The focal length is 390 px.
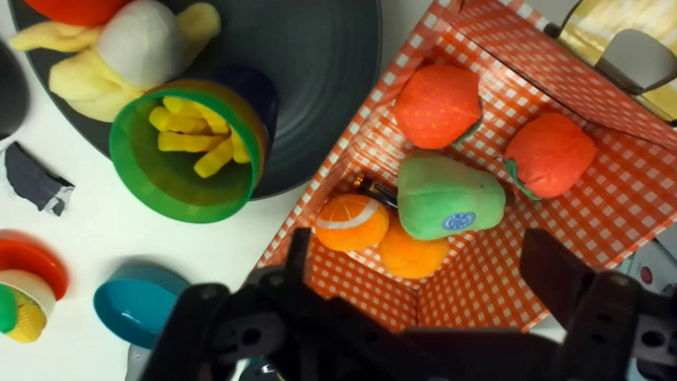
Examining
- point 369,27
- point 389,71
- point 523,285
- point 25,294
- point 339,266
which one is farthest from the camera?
point 25,294

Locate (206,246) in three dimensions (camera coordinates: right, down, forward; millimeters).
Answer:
(-135, 55, 392)

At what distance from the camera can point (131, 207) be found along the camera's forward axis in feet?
1.239

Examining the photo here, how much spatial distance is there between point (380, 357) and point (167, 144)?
0.677 feet

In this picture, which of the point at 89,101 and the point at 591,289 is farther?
the point at 89,101

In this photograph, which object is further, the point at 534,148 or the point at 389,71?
the point at 534,148

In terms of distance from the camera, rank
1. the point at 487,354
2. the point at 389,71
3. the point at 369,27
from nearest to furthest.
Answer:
1. the point at 487,354
2. the point at 389,71
3. the point at 369,27

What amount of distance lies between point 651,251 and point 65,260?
0.548 meters

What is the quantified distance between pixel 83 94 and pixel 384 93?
0.194 metres

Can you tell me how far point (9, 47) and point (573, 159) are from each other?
430 millimetres

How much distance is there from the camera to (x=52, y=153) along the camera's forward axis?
1.171 feet

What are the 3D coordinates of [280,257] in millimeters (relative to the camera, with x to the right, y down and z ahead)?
(-43, 48, 282)

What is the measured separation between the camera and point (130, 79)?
24.4 cm

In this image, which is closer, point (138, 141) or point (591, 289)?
point (591, 289)

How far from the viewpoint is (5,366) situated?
548mm

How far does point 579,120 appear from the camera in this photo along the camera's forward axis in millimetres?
283

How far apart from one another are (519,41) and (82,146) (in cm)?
35.9

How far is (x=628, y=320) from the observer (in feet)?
0.295

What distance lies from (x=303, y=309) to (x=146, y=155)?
179 millimetres

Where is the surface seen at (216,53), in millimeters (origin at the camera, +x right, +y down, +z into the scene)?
(-92, -103, 290)

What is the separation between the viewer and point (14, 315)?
0.398m

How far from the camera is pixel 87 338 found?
0.492 meters

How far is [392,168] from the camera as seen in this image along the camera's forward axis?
1.049ft
